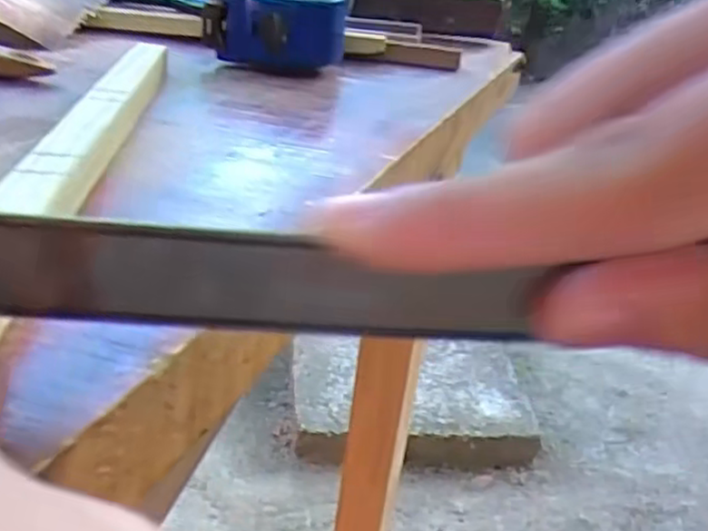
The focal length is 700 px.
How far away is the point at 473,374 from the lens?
5.153 ft

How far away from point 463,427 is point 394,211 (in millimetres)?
1379

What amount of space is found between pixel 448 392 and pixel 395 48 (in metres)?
1.17

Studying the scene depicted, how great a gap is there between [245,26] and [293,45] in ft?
0.09

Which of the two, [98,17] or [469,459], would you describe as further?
[469,459]

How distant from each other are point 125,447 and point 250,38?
0.894 feet

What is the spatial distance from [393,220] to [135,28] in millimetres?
371

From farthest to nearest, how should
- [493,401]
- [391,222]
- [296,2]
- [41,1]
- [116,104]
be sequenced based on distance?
[493,401] → [41,1] → [296,2] → [116,104] → [391,222]

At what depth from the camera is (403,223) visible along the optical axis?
4.35 inches

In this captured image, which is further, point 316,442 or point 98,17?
point 316,442

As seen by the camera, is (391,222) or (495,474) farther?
(495,474)

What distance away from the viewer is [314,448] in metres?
1.36

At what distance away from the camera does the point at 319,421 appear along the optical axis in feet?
4.51

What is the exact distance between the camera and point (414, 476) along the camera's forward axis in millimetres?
1368

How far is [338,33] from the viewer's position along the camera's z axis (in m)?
0.37

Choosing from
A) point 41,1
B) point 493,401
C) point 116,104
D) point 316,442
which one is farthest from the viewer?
point 493,401

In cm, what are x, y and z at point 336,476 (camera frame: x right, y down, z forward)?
(-3.5, 41.0, 137.0)

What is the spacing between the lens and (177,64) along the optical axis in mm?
363

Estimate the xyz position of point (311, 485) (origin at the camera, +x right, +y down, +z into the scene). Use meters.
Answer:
(-0.082, 0.424, 1.356)

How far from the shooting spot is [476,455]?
1404mm

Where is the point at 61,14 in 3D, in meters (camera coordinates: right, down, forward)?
(-0.163, -0.140, 0.382)

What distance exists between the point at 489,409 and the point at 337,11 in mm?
1231

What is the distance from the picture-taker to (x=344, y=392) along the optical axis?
4.772 ft
